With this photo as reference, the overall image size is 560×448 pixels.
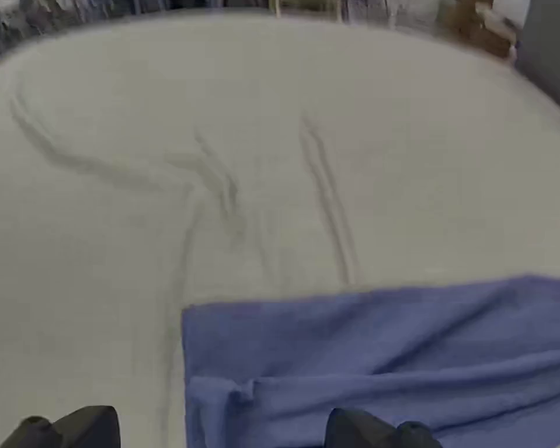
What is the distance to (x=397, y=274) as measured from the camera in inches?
12.39

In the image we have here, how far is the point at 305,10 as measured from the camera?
277.8 cm

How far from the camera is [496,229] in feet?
1.259

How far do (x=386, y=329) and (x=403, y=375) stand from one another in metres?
0.041

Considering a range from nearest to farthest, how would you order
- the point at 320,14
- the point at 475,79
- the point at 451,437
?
the point at 451,437, the point at 475,79, the point at 320,14

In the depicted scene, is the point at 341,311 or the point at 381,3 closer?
the point at 341,311

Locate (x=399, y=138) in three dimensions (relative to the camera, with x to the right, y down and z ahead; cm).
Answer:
(18.9, -13.6, 49.7)

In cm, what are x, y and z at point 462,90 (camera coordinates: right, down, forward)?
(46.8, -34.3, 73.7)

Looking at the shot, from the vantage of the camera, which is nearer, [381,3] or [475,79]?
[475,79]

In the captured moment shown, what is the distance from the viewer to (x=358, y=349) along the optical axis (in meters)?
0.250

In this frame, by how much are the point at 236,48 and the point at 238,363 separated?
2.438 feet

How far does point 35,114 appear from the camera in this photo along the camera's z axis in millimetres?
499

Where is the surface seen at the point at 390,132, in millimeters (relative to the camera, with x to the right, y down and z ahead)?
(179, -147, 508)

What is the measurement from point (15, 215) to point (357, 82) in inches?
25.19

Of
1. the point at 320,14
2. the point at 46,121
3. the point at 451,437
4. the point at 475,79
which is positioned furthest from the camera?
the point at 320,14

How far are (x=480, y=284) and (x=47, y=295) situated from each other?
17.20 inches

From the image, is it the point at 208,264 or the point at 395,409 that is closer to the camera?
the point at 395,409

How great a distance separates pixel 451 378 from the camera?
23.4 centimetres

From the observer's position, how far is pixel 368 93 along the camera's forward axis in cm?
60.7

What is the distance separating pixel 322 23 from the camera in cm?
106.2

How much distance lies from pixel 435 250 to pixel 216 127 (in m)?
0.332

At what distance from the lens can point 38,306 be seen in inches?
9.72

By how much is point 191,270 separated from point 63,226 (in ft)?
0.546
